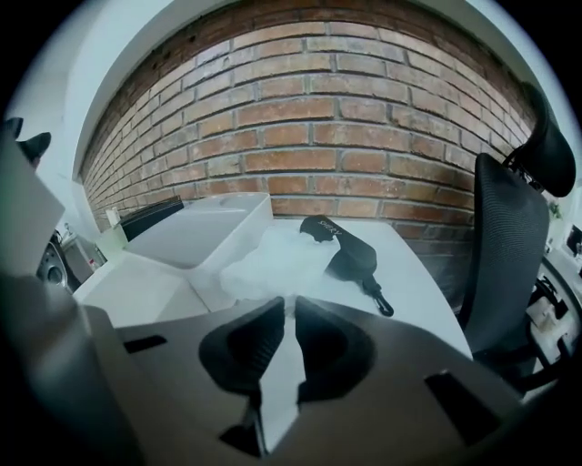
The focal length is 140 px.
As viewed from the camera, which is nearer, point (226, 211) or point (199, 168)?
point (226, 211)

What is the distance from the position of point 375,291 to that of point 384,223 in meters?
0.25

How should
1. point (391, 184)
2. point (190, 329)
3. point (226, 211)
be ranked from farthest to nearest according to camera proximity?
point (391, 184)
point (226, 211)
point (190, 329)

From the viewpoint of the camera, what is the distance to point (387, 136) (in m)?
0.24

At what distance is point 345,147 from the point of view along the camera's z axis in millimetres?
272

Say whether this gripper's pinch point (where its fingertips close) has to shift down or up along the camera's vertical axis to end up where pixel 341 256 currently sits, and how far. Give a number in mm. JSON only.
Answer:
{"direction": "up", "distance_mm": 20}

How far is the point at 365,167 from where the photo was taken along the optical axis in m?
0.28

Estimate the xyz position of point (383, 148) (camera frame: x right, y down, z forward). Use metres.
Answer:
(0.215, -0.192, 0.254)

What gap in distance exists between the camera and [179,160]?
34.3 cm

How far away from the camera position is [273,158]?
0.31 meters

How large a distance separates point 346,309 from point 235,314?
0.07 m

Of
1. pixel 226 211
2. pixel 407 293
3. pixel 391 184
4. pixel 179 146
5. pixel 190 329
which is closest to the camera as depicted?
pixel 190 329

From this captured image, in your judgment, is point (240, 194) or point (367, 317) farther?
point (240, 194)

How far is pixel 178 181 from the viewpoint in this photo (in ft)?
1.25

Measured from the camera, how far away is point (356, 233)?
0.986 feet

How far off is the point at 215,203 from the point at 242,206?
8.1 centimetres

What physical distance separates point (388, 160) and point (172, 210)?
56.2 centimetres

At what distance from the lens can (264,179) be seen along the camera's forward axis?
34.0 centimetres

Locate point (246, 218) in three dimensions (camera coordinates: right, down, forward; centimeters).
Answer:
(-6.4, -1.9, 19.7)

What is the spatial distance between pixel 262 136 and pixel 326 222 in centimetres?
25.4

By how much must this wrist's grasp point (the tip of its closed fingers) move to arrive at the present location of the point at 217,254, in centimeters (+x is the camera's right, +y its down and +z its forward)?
(-6.8, -2.9, 2.5)

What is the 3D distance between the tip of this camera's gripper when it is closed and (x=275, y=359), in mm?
74

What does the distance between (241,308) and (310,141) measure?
0.33 metres

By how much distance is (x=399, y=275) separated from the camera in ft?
0.58

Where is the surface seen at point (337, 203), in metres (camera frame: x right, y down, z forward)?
(0.122, -0.073, 0.339)

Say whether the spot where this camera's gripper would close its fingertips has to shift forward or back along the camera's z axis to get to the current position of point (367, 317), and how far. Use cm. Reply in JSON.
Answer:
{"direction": "back", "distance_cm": 3.8}

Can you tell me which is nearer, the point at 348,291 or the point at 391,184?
the point at 348,291
